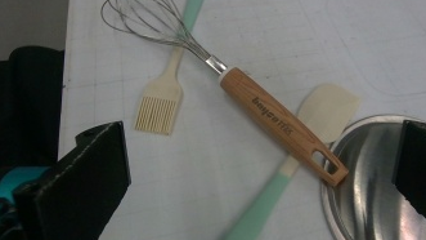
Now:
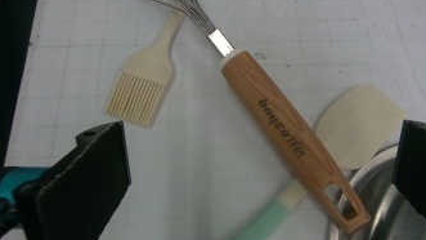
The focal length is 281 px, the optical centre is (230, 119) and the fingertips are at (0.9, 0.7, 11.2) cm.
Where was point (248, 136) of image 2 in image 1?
[247, 131]
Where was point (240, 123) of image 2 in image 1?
[239, 122]
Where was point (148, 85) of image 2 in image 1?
[165, 103]
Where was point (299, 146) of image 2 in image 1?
[287, 127]
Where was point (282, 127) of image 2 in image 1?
[272, 115]
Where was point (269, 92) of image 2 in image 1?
[258, 92]
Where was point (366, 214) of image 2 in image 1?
[344, 168]
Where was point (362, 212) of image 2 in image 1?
[341, 166]
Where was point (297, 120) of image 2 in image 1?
[283, 109]
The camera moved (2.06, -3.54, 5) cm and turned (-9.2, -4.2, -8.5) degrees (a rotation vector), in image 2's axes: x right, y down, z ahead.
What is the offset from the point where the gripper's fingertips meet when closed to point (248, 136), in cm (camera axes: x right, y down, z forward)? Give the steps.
Same point in image 1: (247, 131)
Lens distortion: small
Corrected for the turn = (247, 131) rotated by (9.2, 4.2, 8.5) degrees = (269, 90)
Shift in y = 90 − 136 = -46 px
Pixels from centre = 90 − 119 = -29 px
Depth = (focal length × move down − pixels from centre × move ahead) ÷ shift = (281 × (-3.54) − (-29) × 5) ÷ (-46) = (-994.74 − (-145)) ÷ (-46) = -849.74 ÷ (-46) = 18.5 cm
Right of the camera = (x − centre x) × depth ÷ focal length = (248 − 230) × 18.5 ÷ 281 = 1.2 cm
Down from the camera = (y − centre y) × depth ÷ focal length = (136 − 119) × 18.5 ÷ 281 = 1.1 cm
From the fingertips = (right, down, depth) − fingertips = (1.2, 1.1, 18.5) − (0.9, 0.7, 11.2) = (0.3, 0.4, 7.3) cm
Would the fingertips close on that exact spot? no
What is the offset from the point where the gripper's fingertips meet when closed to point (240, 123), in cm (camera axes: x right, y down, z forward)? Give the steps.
Same point in image 1: (239, 122)
Lens distortion: small
Corrected for the turn = (239, 122) rotated by (9.2, 4.2, 8.5) degrees = (263, 79)
Shift in y = 79 − 123 = -44 px
Pixels from centre = 79 − 119 = -40 px
Depth = (focal length × move down − pixels from centre × move ahead) ÷ shift = (281 × (-3.54) − (-40) × 5) ÷ (-44) = (-994.74 − (-200)) ÷ (-44) = -794.74 ÷ (-44) = 18.1 cm
Right of the camera = (x − centre x) × depth ÷ focal length = (240 − 230) × 18.1 ÷ 281 = 0.6 cm
Down from the camera = (y − centre y) × depth ÷ focal length = (123 − 119) × 18.1 ÷ 281 = 0.3 cm
From the fingertips = (right, down, depth) − fingertips = (0.6, 0.3, 18.1) − (0.9, 0.7, 11.2) = (-0.3, -0.4, 6.9) cm
Would the fingertips close on that exact spot? no
